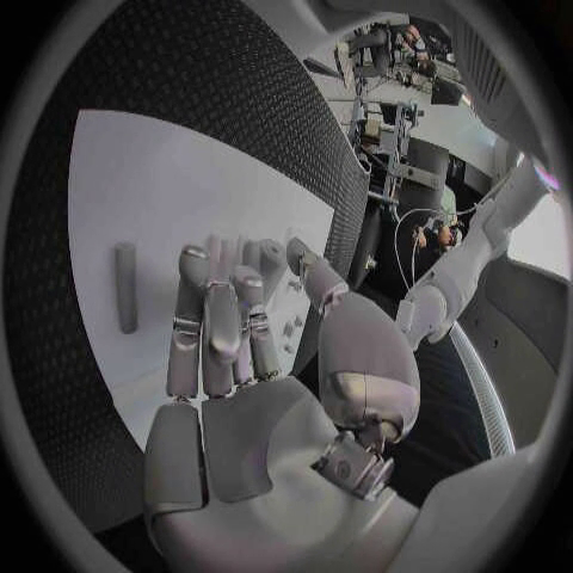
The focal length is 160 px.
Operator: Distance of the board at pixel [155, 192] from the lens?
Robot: Roughly 3.3 inches from the viewpoint.
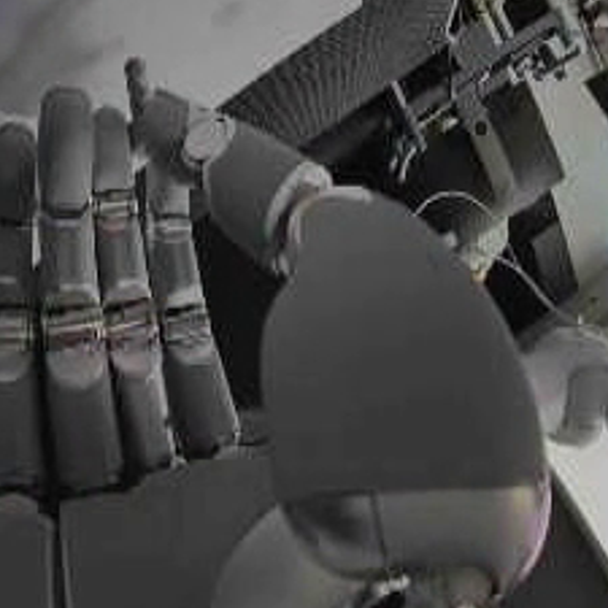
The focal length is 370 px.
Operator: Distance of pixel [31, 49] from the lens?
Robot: Roughly 3.2 inches from the viewpoint.
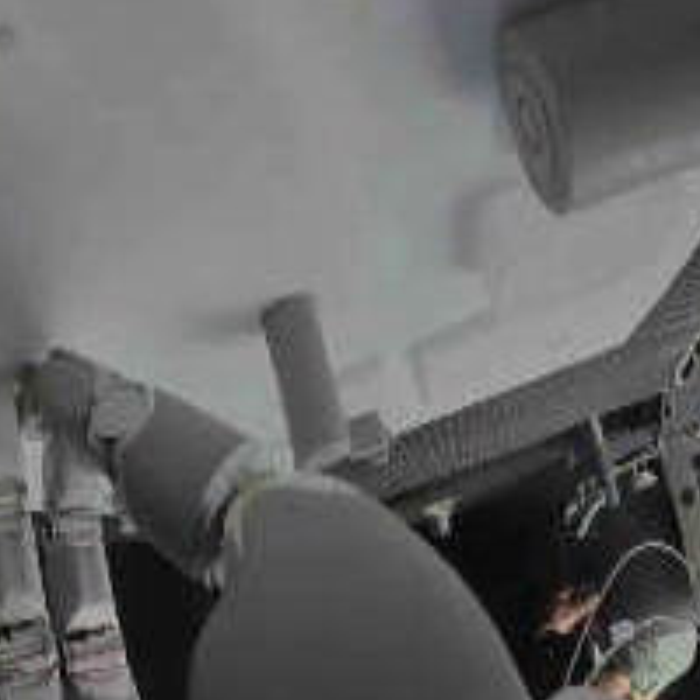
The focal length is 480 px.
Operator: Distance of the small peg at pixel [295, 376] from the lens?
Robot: Roughly 5.1 inches from the viewpoint.
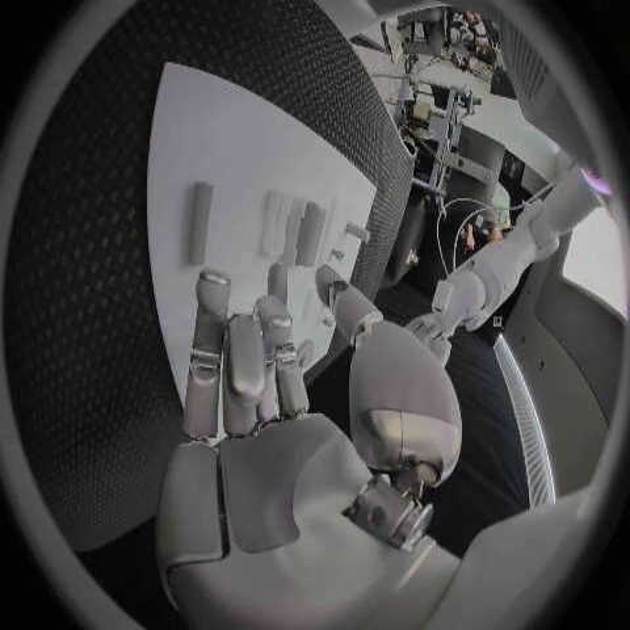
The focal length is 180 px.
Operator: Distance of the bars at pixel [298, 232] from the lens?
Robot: Roughly 8.3 inches from the viewpoint.
